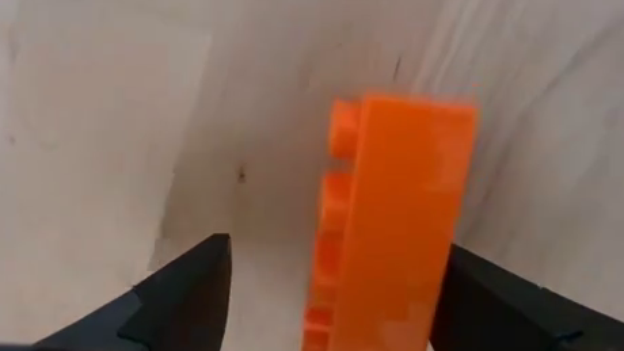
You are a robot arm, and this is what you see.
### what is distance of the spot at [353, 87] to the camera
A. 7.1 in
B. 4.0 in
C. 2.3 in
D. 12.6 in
B

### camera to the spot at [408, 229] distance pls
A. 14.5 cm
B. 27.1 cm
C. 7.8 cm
C

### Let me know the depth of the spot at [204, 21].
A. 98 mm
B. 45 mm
A

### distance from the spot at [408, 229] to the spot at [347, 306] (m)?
0.018 m

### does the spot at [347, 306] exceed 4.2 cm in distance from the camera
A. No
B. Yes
B

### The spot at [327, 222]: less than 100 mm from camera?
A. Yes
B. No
A

